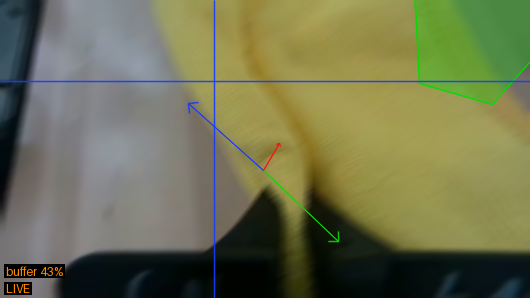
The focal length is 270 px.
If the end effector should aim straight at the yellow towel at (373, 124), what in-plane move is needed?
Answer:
Right: 0.028 m; up: 0.030 m.
